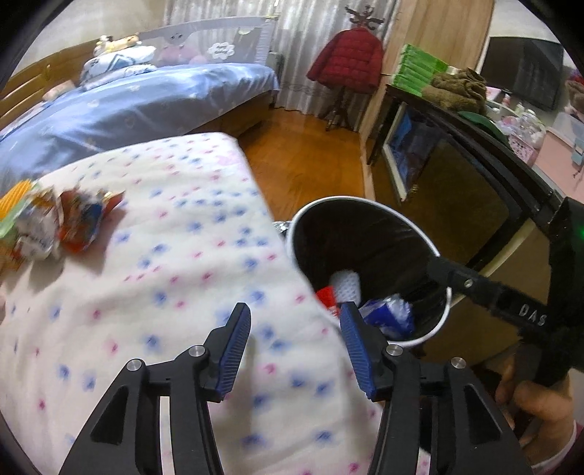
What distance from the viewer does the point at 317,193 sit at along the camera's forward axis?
3.727 feet

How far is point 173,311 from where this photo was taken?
0.416 ft

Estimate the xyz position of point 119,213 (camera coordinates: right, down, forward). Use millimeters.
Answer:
(-167, -35, 163)

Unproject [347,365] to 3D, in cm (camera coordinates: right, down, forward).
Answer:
(3.4, 7.5, 13.2)

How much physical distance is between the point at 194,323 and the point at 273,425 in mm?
78

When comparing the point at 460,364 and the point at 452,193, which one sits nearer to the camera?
the point at 460,364

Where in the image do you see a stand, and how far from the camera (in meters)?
[339, 106], 1.876 meters

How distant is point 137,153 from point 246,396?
1.029 feet

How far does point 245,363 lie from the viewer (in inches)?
4.63

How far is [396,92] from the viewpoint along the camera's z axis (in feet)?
2.954

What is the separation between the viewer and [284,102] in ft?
6.856

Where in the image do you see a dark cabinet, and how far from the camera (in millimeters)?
[456, 164], 363 millimeters

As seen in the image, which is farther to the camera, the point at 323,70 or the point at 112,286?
the point at 323,70

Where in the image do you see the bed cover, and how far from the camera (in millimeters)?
[164, 285], 135 millimeters

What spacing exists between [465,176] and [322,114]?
2245 millimetres

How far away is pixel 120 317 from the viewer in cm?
11.2

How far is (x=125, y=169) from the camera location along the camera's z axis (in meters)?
0.206

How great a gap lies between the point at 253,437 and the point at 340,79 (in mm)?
2226

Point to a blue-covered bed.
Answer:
(128,99)

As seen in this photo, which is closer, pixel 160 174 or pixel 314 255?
pixel 160 174

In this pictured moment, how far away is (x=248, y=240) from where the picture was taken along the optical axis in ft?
0.585
